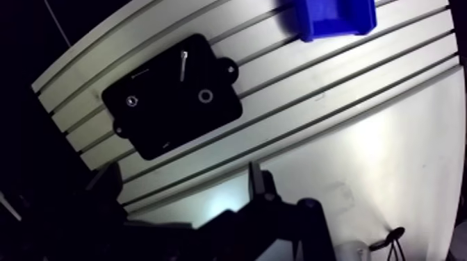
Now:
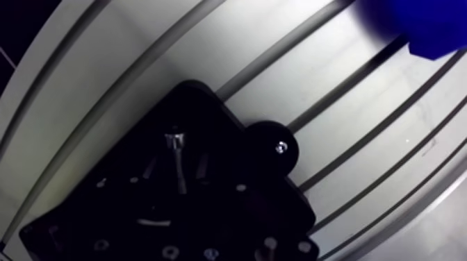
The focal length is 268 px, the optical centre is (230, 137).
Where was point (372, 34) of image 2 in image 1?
[284, 29]
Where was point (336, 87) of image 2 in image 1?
[263, 50]
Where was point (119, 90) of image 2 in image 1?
[167, 31]
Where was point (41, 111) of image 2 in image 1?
[126, 32]
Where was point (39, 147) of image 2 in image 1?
[117, 49]
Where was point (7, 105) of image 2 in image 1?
[106, 25]
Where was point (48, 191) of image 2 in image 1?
[111, 73]
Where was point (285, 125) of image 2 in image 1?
[235, 61]
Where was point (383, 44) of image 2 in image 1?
[290, 34]
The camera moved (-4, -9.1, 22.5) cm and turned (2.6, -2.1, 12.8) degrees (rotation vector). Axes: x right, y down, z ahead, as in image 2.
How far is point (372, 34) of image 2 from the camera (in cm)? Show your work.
Match in image 1: (284, 29)
Lens distortion: too large to triangulate
Depth ≈ 15.8 cm
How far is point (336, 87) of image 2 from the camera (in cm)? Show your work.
Match in image 1: (263, 50)
Lens distortion: too large to triangulate
Depth ≈ 17.9 cm
